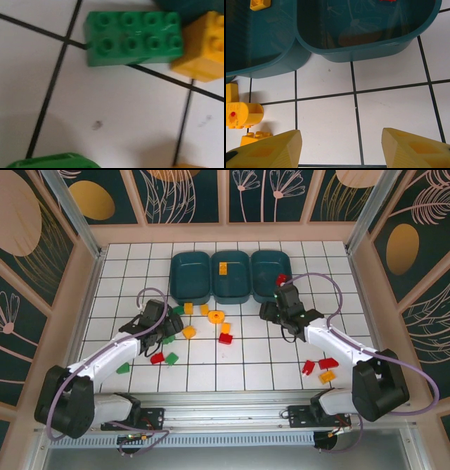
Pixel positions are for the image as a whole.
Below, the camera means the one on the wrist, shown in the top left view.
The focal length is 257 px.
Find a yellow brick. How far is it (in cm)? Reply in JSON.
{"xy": [213, 46], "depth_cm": 15.5}
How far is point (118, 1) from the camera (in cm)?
18.7
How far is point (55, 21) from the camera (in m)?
0.17
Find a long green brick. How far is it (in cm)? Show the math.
Location: (133, 37)
Edge pixels: (132, 11), (134, 64)
Size in pixels = √((134 − 132)² + (64 − 11)²) = 53 px
Actual size ≈ 3.4 cm
Distance from the camera = focal length × actual size / size in pixels = 257 × 3.4 / 53 = 16.5 cm
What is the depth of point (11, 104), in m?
0.16
